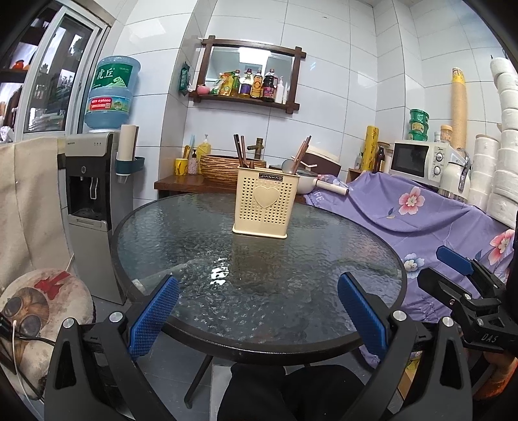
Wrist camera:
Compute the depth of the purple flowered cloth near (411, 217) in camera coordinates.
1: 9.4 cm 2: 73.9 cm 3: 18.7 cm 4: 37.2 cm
2
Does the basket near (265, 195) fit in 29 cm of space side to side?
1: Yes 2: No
1
